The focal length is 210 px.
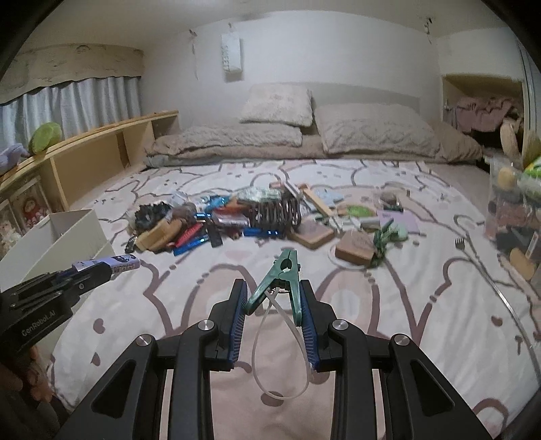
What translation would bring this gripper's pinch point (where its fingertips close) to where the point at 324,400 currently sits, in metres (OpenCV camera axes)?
(0.048, 0.121, 0.016)

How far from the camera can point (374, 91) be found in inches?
39.64

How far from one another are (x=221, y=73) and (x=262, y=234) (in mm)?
1262

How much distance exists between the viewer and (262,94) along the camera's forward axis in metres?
0.98

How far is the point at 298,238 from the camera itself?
375mm

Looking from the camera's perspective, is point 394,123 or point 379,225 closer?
point 379,225

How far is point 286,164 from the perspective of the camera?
80.6 cm

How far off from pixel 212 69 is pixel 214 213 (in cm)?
122.2

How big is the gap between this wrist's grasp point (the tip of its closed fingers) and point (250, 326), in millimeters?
130

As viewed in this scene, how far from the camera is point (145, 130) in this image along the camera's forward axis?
960 mm

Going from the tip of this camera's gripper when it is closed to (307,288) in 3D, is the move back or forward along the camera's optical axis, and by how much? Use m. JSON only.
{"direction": "back", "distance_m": 0.021}

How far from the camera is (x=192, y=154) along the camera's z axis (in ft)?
3.00

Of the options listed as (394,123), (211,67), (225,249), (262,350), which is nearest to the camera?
(262,350)

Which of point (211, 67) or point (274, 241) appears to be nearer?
point (274, 241)

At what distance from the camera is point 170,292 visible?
0.29 meters

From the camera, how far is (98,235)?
0.983ft

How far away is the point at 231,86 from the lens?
109.8 cm

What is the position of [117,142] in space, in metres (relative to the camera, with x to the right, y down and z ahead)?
(-0.964, -0.567, 0.948)

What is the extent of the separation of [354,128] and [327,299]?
884 millimetres

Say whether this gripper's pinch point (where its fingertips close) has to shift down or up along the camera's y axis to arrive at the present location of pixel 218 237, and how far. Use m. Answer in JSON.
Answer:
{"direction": "up", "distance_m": 0.027}

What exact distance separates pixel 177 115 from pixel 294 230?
4.497 feet

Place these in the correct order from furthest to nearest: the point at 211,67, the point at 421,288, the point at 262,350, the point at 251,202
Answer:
1. the point at 211,67
2. the point at 251,202
3. the point at 421,288
4. the point at 262,350

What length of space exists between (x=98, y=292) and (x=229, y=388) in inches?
11.68

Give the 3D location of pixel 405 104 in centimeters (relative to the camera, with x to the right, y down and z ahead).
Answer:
(91.0, -87.7, 101.0)

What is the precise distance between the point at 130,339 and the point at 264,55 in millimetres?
1472

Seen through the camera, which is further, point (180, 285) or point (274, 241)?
point (274, 241)

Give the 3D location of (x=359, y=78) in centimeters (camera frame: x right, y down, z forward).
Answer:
(55.6, -98.5, 97.5)
